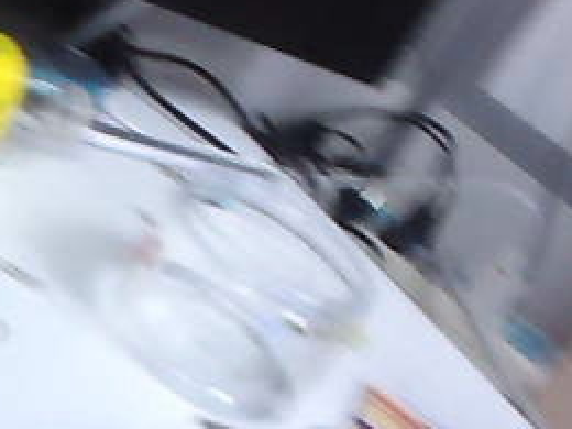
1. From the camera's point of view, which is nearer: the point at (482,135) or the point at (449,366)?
The point at (449,366)
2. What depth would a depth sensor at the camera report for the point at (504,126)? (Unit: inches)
38.2 in
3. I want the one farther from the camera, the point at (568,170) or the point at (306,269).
The point at (568,170)
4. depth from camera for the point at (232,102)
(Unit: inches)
31.9 in
